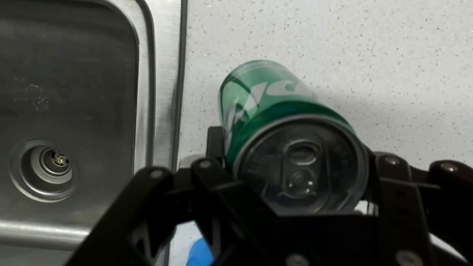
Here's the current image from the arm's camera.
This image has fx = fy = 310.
> Which side edge of the image, left or right, would the drain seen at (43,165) reach if pushed sideways along the longest route out? Answer in JSON.
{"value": "right"}
> Which side of the drain would you tap to send it toward the middle of the picture, left or right? Answer in JSON.
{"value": "left"}
